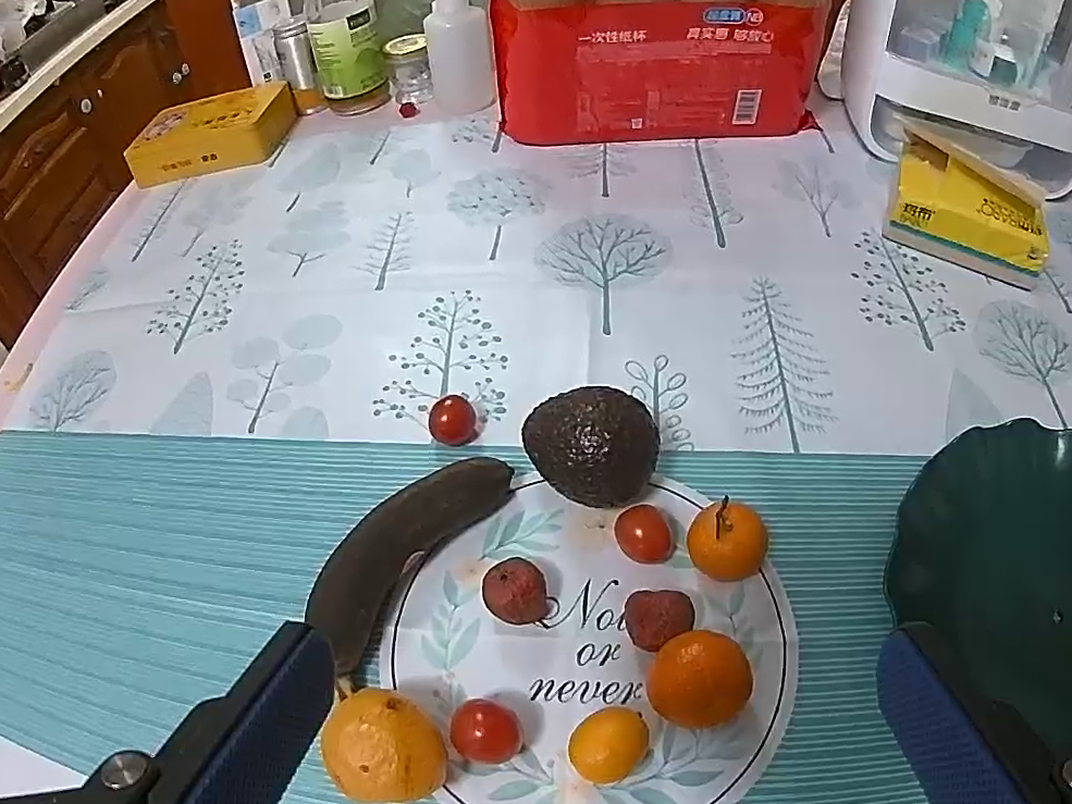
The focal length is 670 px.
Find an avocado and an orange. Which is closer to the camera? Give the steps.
Avocado: at (588, 438), depth ~ 31.7 cm
Orange: at (697, 680), depth ~ 26.4 cm
Compare the depths: 26.4 < 31.7
Closer: orange
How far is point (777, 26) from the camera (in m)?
0.457
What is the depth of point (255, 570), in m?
0.330
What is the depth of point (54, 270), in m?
1.111
